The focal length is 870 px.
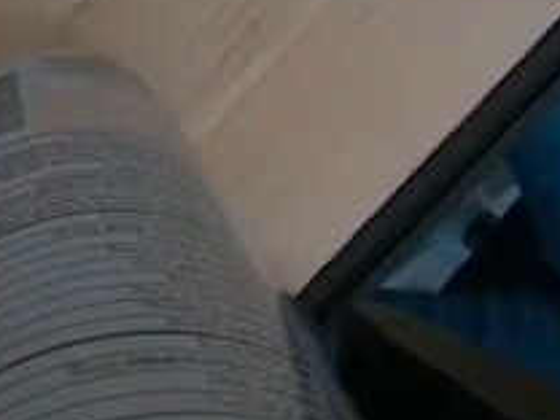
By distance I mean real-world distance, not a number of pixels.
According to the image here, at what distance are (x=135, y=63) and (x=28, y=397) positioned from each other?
125 millimetres

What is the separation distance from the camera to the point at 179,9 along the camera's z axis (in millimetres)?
187

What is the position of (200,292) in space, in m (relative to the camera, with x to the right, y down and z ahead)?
(-0.008, 0.008, 0.089)

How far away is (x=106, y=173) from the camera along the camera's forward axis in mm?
107

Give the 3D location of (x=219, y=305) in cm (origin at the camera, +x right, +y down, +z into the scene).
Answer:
(-0.6, 1.0, 8.9)

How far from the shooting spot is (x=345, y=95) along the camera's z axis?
224 millimetres

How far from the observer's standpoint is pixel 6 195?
0.336 feet

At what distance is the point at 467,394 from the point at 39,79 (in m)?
0.09

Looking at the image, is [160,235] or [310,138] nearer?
[160,235]

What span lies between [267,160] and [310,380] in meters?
0.13

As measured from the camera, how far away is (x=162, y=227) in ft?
0.33

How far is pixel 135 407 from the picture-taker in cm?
7.1

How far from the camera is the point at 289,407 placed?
7.9 centimetres

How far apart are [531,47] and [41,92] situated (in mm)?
157

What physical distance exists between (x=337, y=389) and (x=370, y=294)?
0.515 feet

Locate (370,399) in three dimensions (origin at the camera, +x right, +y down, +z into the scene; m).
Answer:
(0.010, 0.022, 0.105)

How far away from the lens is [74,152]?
4.38 inches

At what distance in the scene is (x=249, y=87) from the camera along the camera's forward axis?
0.679 feet
